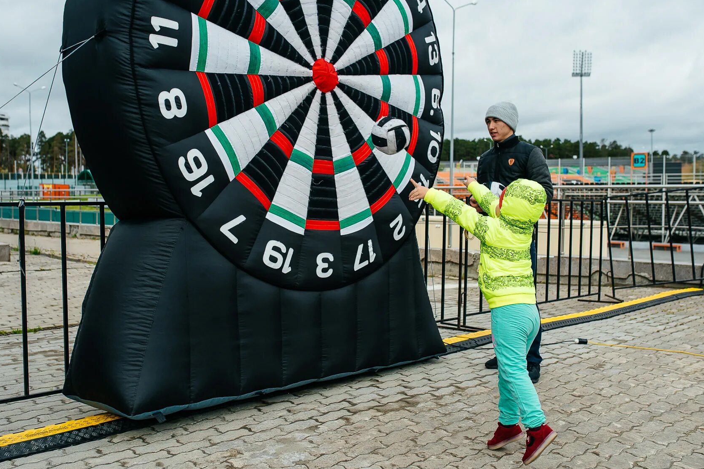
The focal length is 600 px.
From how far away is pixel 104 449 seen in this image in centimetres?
340

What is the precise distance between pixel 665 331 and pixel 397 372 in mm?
3509

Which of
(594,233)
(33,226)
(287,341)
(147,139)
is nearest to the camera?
(147,139)

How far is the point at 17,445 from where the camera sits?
3.39 meters

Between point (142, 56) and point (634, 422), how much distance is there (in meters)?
3.78

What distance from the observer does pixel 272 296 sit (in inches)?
162

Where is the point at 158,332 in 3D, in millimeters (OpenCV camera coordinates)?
(-1139, 575, 3547)

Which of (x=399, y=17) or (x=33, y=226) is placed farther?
(x=33, y=226)

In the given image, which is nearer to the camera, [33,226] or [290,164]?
[290,164]

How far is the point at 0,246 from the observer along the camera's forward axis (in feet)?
52.7

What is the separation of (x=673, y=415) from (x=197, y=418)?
315cm

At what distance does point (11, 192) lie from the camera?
34030 millimetres

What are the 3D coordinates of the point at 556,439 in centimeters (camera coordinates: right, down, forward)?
(123, 124, 366)

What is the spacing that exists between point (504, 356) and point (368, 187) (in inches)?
71.6

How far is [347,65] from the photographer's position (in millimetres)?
4582

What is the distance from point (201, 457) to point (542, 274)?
924 centimetres

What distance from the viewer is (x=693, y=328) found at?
6.87 metres

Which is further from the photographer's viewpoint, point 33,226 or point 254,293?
point 33,226

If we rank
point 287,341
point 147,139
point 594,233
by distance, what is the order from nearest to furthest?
point 147,139
point 287,341
point 594,233

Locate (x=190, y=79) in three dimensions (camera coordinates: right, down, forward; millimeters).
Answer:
(-969, -931, 3607)

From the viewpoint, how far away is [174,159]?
355 cm

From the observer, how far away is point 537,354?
4.81 m

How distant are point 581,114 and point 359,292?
47.1 meters
